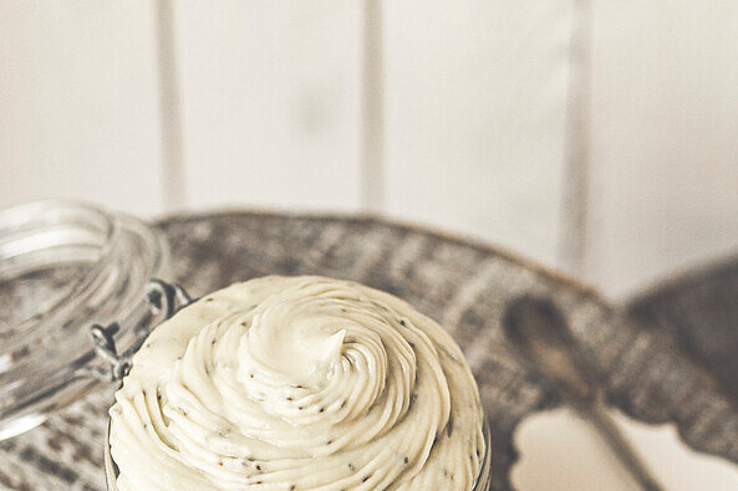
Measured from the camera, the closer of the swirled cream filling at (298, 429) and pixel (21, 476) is the swirled cream filling at (298, 429).
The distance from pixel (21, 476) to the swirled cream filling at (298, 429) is 136 mm.
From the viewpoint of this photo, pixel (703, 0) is 667 mm away.
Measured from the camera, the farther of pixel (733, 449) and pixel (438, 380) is pixel (733, 449).
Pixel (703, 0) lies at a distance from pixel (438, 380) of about 274 mm.
